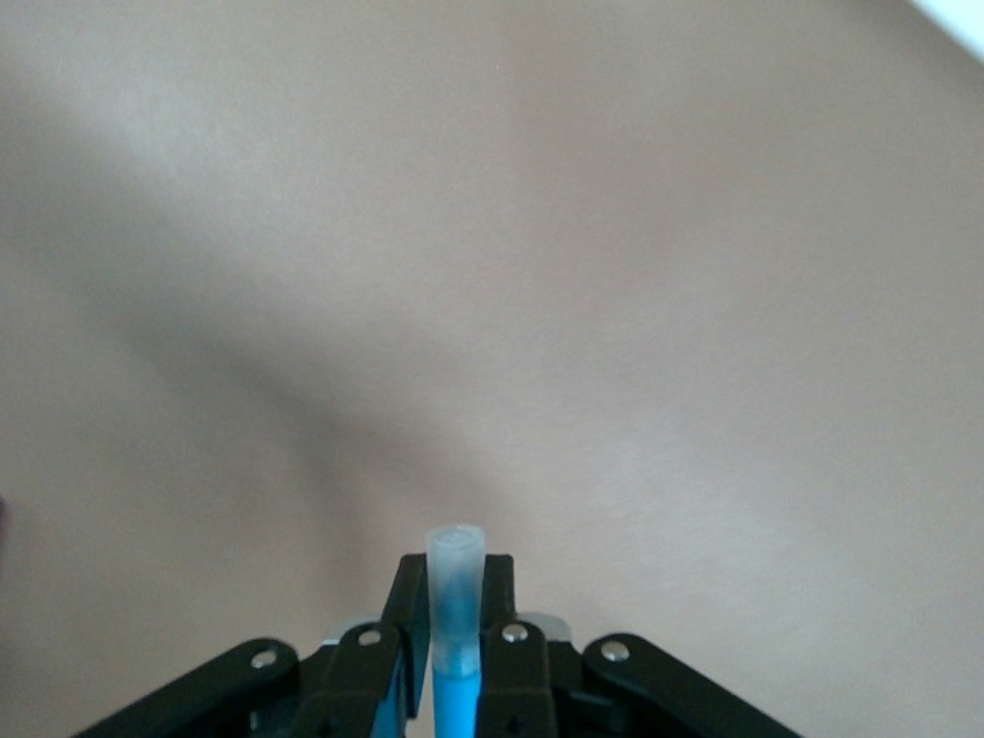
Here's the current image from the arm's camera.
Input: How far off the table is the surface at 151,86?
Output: Its height is 0.0 cm.
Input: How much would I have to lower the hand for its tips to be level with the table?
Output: I'd estimate 12.0 cm.
